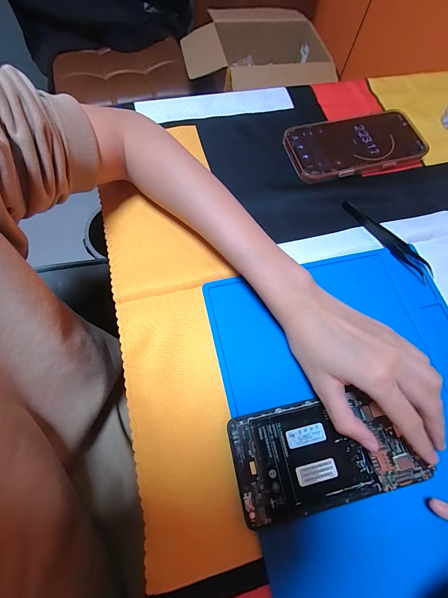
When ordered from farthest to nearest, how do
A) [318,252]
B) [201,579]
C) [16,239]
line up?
[318,252] → [16,239] → [201,579]

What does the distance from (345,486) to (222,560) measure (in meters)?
0.101

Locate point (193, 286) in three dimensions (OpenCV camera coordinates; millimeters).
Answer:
(-29, -12, 264)

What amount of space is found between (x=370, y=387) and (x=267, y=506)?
0.369 feet

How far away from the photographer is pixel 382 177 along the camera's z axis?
0.333 metres

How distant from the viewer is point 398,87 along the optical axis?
39.5 cm

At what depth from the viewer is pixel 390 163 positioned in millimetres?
325

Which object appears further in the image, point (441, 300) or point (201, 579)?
point (441, 300)

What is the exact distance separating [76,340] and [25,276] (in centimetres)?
8.0

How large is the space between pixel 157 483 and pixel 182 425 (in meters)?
0.042

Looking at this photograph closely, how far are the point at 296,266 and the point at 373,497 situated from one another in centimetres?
18.7

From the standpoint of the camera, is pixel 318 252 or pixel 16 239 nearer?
pixel 16 239

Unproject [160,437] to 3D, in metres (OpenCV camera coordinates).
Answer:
(-0.050, 0.109, 0.216)

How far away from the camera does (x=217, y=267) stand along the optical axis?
0.270 m

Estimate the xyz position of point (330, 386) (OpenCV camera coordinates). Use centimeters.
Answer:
(7.9, 6.6, 20.5)

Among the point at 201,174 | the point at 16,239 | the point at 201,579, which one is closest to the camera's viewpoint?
the point at 201,579

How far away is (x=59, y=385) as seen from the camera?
0.268 m

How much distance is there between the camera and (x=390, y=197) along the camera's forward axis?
1.034 ft

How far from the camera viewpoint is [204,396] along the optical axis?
9.02 inches

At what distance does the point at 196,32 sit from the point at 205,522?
1070 mm

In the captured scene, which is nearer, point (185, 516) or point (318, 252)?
point (185, 516)

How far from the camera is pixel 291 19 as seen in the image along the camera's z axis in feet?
2.579

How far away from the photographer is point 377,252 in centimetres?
28.4
